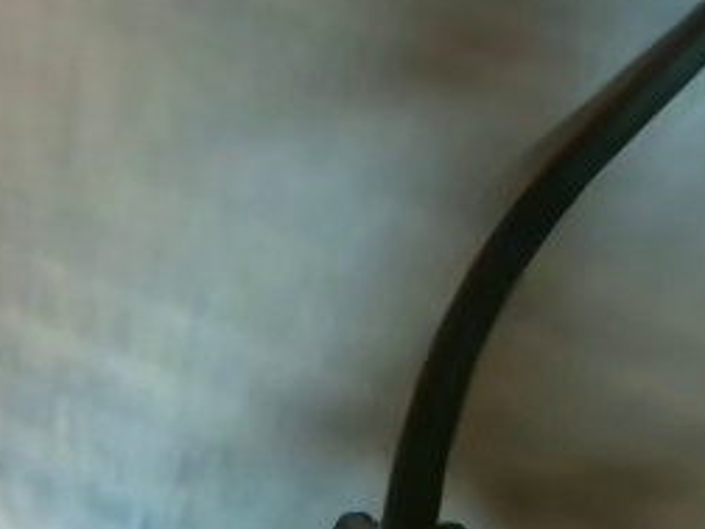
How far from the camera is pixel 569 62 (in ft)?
0.34

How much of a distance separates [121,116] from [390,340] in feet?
0.14

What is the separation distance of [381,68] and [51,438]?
63 mm

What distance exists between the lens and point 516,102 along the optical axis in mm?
105

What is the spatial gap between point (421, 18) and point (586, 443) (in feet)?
0.18

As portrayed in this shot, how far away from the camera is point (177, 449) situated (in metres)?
0.12

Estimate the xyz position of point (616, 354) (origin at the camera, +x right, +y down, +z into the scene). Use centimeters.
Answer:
(3.2, 1.1, 10.8)

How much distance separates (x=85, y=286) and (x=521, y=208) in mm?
55

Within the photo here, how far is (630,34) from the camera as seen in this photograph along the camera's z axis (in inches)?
3.99

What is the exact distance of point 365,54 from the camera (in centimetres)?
10.6

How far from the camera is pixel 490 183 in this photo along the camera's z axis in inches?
4.20

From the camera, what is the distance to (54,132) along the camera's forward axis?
0.11 m

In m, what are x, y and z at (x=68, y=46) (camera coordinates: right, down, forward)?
(-0.034, -0.026, 0.111)

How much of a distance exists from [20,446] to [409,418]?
5.1 cm

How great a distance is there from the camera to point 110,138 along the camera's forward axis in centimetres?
11.2

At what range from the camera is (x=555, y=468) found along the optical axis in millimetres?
112

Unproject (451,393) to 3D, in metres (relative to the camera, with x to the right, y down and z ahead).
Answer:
(0.012, 0.016, 0.112)

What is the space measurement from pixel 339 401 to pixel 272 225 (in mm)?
23
